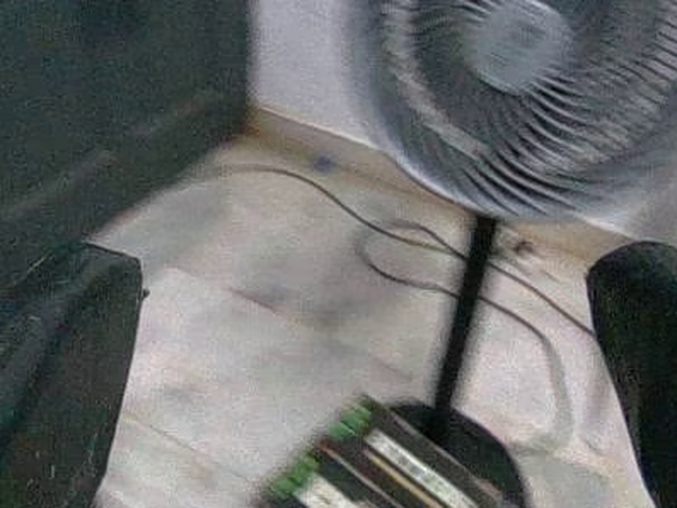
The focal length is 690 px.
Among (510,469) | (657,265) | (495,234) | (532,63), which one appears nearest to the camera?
(657,265)

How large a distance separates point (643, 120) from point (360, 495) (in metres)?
0.502

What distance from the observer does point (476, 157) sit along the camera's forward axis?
51.3 cm

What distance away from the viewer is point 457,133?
51.4cm

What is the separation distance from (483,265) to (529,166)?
0.219 meters

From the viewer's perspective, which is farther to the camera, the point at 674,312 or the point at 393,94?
the point at 393,94

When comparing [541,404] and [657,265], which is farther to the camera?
[541,404]

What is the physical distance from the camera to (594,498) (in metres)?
0.952

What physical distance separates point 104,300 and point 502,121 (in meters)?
0.448

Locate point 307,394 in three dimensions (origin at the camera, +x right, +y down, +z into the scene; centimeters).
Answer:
(-4.6, 21.0, 104.3)

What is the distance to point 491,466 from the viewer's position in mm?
926

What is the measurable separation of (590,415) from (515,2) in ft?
2.519

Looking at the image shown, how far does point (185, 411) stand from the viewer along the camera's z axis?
1.009m

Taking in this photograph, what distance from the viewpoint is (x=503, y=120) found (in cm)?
49.4

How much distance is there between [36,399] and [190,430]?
0.967 m

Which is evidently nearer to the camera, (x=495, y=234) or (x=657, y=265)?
(x=657, y=265)

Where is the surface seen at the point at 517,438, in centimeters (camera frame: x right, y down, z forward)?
(25.5, 26.4, 101.3)

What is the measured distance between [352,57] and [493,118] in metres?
0.113

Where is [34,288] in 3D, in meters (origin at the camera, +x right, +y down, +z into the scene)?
(-0.034, 0.004, 0.077)

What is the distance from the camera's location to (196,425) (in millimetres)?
993

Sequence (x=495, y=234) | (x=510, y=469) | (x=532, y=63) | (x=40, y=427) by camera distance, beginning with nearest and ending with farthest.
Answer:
1. (x=40, y=427)
2. (x=532, y=63)
3. (x=495, y=234)
4. (x=510, y=469)

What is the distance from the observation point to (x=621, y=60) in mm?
453

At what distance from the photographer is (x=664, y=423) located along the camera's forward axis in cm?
8.4
